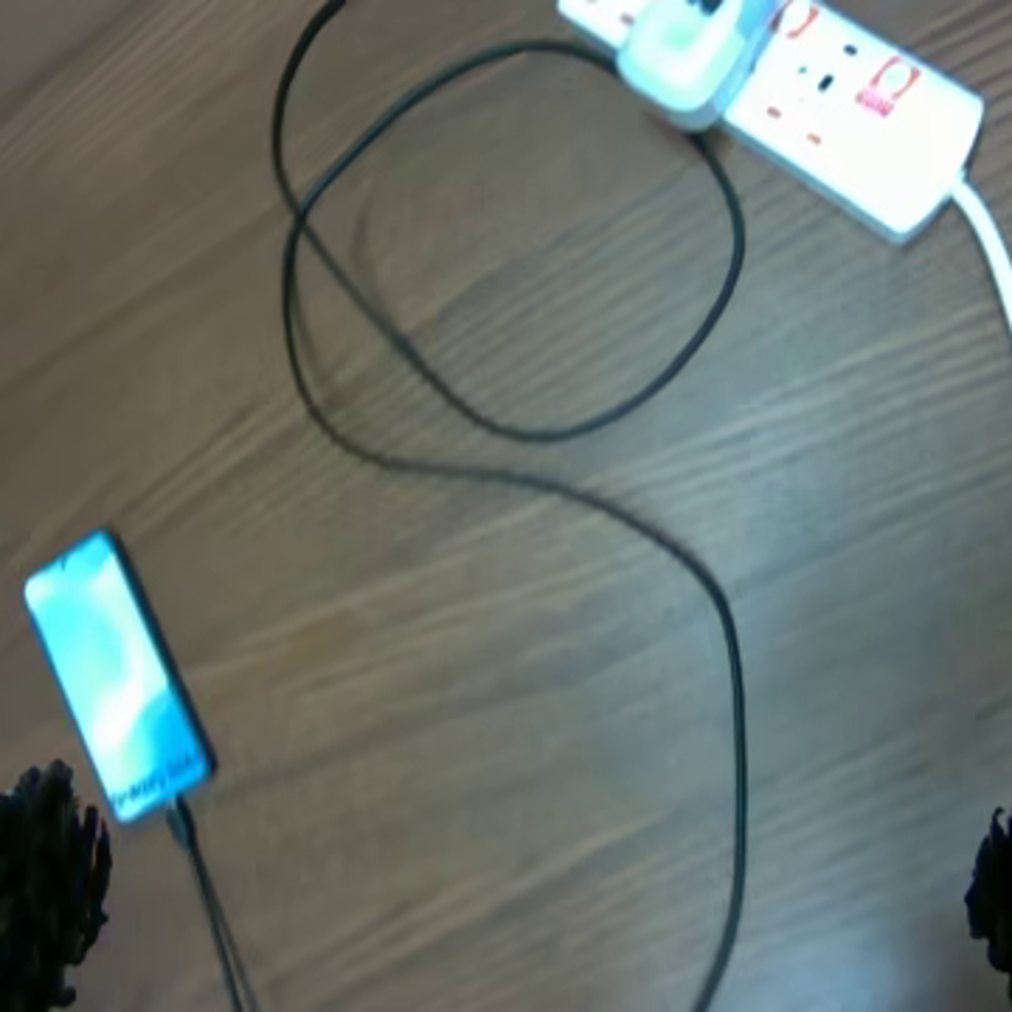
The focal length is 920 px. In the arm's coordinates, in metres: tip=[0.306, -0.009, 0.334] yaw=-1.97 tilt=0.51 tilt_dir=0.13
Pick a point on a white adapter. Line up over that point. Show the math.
White adapter: pixel (692, 46)
Going straight down, the gripper lands at: (765, 579)
Gap right in the image ≈ -0.027 m
Gap up in the image ≈ 0.229 m
Image right, in the arm's axes = (cos(yaw), sin(yaw)) = (cos(-1.97), sin(-1.97)) = (-0.389, -0.921)
Image up, in the arm's axes = (-sin(yaw), cos(yaw)) = (0.921, -0.389)
Move = gap right × image right + gap up × image up = -0.027 × (-0.389, -0.921) + 0.229 × (0.921, -0.389) = (0.221, -0.064) m
Goal = tip + move = (0.306, -0.009) + (0.221, -0.064) = (0.527, -0.073) m
Distance to move = √(0.221² + (-0.064)²) = 0.230 m
Lined up before moving (within 0.02 m)? 0.230 ≥ 0.02, so no
